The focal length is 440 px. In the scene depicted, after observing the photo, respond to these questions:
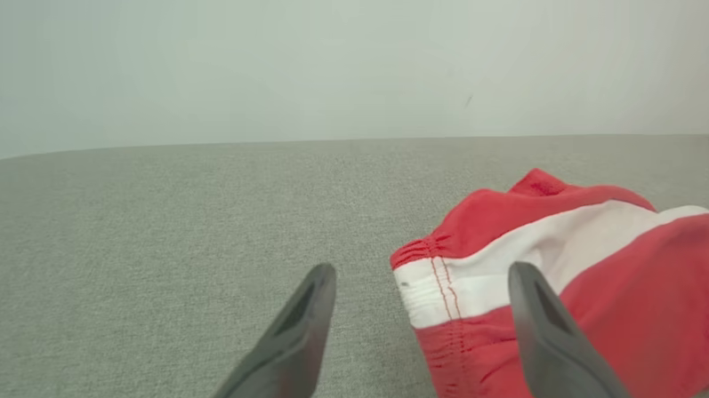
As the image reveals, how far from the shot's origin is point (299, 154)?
0.43 metres

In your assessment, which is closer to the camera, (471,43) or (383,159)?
(383,159)

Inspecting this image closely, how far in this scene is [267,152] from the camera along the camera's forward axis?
1.431 ft

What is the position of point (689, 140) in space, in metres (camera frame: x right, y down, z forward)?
(0.420, -0.078, 0.501)

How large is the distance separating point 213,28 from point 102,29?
0.408 feet

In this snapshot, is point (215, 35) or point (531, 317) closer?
point (531, 317)

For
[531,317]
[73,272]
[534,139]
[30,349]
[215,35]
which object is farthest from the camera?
[215,35]

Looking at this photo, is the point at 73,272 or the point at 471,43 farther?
the point at 471,43

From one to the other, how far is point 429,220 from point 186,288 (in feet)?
0.53

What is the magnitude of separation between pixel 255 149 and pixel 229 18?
221 mm

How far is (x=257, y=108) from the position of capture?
2.053 ft

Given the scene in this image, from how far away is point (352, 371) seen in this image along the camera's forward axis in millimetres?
202

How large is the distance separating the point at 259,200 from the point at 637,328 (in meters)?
0.27

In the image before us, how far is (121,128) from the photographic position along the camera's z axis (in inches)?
24.26

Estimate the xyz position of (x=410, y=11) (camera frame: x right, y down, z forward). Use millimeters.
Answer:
(75, -241, 594)

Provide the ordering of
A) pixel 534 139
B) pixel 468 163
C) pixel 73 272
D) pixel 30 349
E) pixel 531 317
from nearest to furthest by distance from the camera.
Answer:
1. pixel 531 317
2. pixel 30 349
3. pixel 73 272
4. pixel 468 163
5. pixel 534 139

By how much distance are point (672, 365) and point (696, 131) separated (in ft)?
2.46

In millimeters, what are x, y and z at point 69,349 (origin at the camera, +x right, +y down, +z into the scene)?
(-140, 75, 221)

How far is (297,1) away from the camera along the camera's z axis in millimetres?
576

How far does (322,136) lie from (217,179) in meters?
0.29

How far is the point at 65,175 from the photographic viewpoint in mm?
406

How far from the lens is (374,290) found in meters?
0.25

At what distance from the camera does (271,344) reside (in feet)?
0.27
